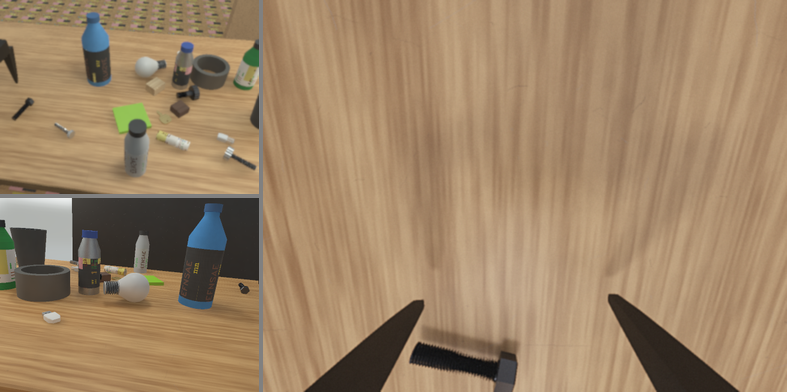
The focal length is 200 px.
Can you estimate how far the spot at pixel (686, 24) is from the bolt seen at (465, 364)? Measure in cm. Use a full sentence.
The vector from the bolt seen at (465, 364) to the spot at pixel (686, 24) has a length of 22.1 cm.

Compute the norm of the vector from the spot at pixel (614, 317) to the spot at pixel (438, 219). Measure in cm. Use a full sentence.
The real-world distance between the spot at pixel (614, 317) and the spot at pixel (438, 219) is approximately 12.7 cm.

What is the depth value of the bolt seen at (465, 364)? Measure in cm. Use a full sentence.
Measured from the camera, the bolt seen at (465, 364) is 12.6 cm away.

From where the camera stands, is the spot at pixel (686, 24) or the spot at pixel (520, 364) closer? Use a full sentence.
When the spot at pixel (686, 24) and the spot at pixel (520, 364) are compared by distance to the camera, the closer is the spot at pixel (686, 24).

